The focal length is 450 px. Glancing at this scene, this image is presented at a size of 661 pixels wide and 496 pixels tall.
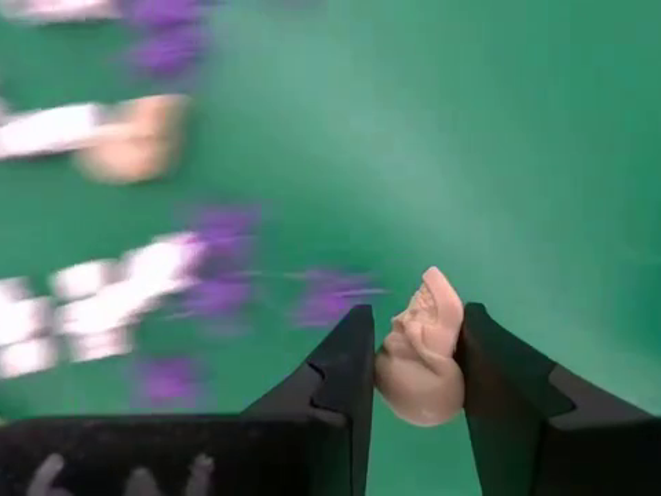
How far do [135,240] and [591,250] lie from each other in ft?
0.584

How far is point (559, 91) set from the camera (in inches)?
6.66

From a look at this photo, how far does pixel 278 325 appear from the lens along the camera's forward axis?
17.8cm

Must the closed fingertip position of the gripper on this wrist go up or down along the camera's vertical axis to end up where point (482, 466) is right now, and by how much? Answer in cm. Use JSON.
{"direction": "down", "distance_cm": 2.3}

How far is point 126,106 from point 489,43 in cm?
14.2

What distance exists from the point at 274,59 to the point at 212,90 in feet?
0.087

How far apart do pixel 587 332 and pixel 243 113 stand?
161mm

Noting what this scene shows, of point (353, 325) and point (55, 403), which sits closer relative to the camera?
point (353, 325)

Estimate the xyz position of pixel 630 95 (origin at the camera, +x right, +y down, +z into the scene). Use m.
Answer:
(0.119, -0.061, 0.167)

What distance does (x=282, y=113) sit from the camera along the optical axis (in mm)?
176

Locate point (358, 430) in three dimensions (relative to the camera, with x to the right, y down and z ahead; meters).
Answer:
(0.005, 0.029, 0.071)

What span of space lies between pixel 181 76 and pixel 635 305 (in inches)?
7.86

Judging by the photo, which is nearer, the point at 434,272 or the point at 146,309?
the point at 434,272

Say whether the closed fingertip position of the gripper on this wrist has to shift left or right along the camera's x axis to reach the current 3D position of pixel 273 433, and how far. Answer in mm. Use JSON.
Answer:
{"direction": "left", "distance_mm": 26}

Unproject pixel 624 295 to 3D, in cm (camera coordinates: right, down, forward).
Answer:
(11.8, 1.9, 16.9)

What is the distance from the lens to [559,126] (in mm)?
169

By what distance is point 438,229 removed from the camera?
173mm

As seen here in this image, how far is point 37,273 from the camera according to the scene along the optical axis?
0.597ft

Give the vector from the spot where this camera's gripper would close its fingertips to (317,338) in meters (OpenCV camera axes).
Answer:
(-0.026, 0.016, 0.070)

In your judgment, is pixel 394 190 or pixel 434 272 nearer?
pixel 434 272

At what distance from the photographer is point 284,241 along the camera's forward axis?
177 millimetres

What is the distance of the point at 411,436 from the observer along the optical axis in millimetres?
176

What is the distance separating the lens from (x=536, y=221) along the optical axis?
0.171 m

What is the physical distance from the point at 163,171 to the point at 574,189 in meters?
0.160

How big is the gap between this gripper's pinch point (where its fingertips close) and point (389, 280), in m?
0.068
